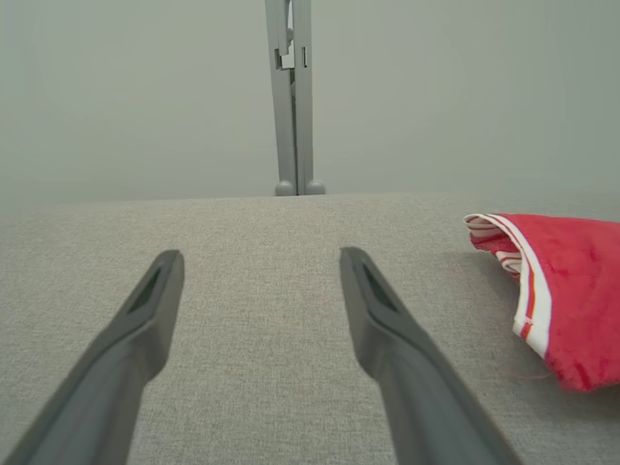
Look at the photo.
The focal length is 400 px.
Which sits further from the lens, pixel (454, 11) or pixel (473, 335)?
pixel (454, 11)

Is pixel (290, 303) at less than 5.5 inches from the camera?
no

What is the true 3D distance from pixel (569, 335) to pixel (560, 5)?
26.3 inches

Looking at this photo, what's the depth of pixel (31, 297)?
12.8 inches

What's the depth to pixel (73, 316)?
11.9 inches

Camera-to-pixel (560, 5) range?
26.9 inches

